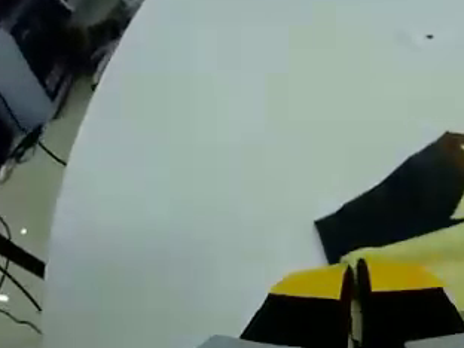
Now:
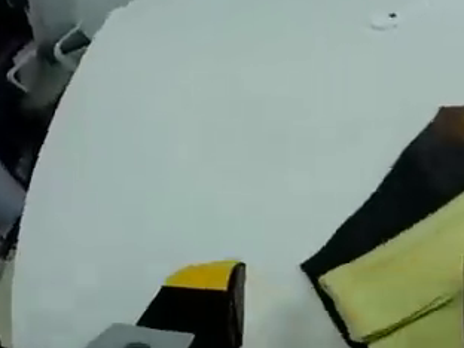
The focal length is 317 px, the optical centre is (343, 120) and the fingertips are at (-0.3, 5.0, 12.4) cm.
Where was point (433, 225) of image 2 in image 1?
[417, 246]
